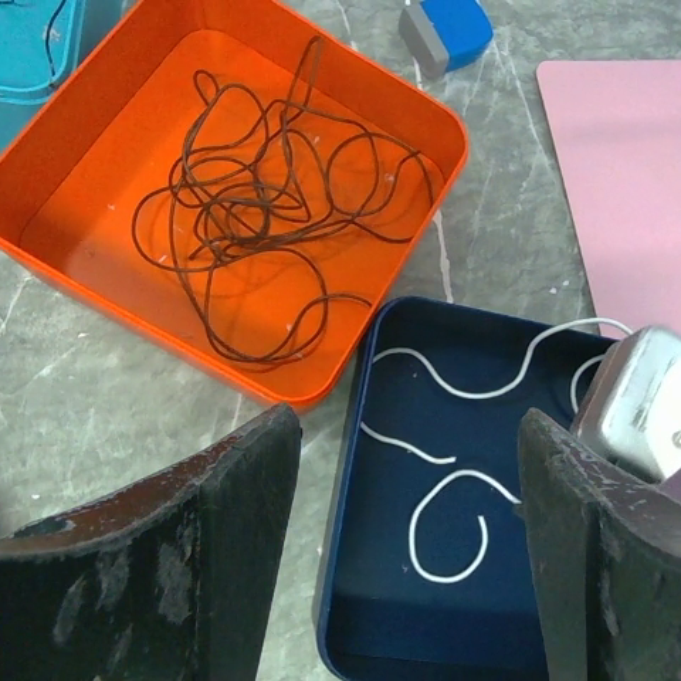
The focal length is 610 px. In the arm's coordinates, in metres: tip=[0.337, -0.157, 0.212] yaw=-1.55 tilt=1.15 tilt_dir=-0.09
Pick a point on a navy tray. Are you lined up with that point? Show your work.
Navy tray: at (410, 630)
Going straight down, the gripper lands at: (339, 456)
Offset right in the image ≈ 0.047 m
Offset up in the image ≈ -0.088 m
Image right, in the arm's axes = (cos(yaw), sin(yaw)) = (cos(-1.55), sin(-1.55)) = (0.021, -1.000)
Image up, in the arm's axes = (-sin(yaw), cos(yaw)) = (1.000, 0.021)
Move = offset right × image right + offset up × image up = 0.047 × (0.021, -1.000) + (-0.088) × (1.000, 0.021) = (-0.087, -0.049) m
Goal = tip + move = (0.337, -0.157) + (-0.087, -0.049) = (0.250, -0.206) m
Distance to move = √((-0.087)² + (-0.049)²) = 0.100 m
Lined up (within 0.02 m)? 0.100 ≥ 0.02, so no
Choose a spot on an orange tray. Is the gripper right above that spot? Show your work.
Orange tray: at (94, 152)
Going straight down, the gripper lands at: (339, 456)
Offset right in the image ≈ -0.142 m
Offset up in the image ≈ 0.164 m
Image right, in the arm's axes = (cos(yaw), sin(yaw)) = (cos(-1.55), sin(-1.55)) = (0.021, -1.000)
Image up, in the arm's axes = (-sin(yaw), cos(yaw)) = (1.000, 0.021)
Move = offset right × image right + offset up × image up = -0.142 × (0.021, -1.000) + 0.164 × (1.000, 0.021) = (0.161, 0.145) m
Goal = tip + move = (0.337, -0.157) + (0.161, 0.145) = (0.498, -0.012) m
Distance to move = √(0.161² + 0.145²) = 0.217 m
Lined up (within 0.02 m)? 0.217 ≥ 0.02, so no
